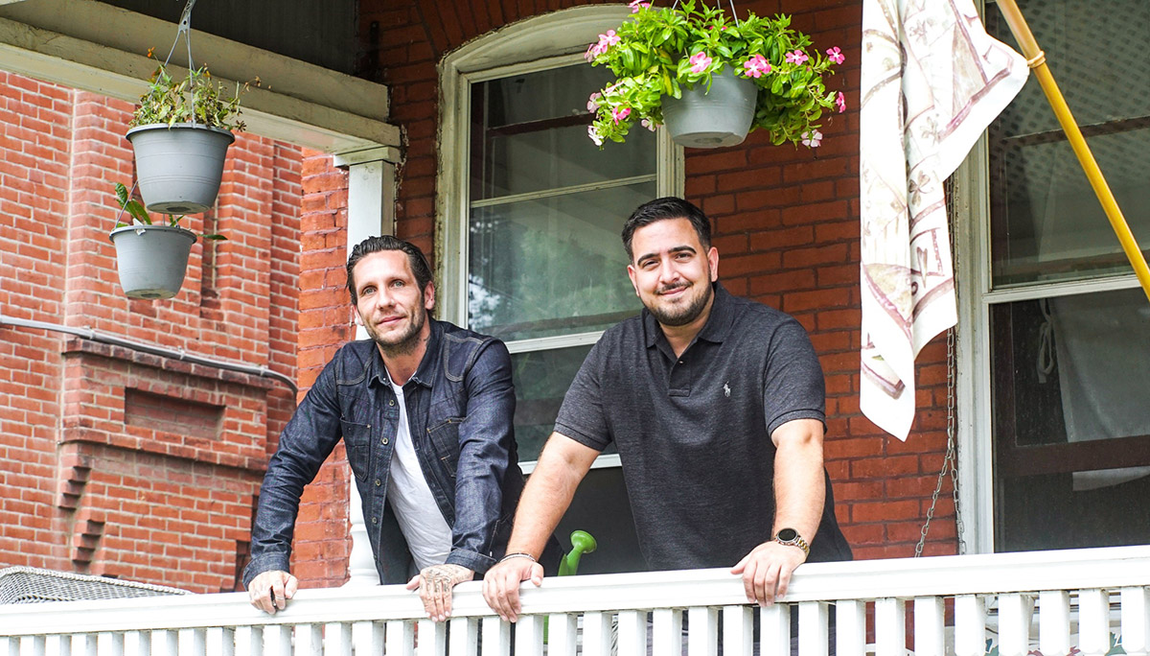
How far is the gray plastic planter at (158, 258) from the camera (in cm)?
619.9
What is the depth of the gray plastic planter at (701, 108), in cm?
466.4
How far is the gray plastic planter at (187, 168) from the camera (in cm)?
550.0
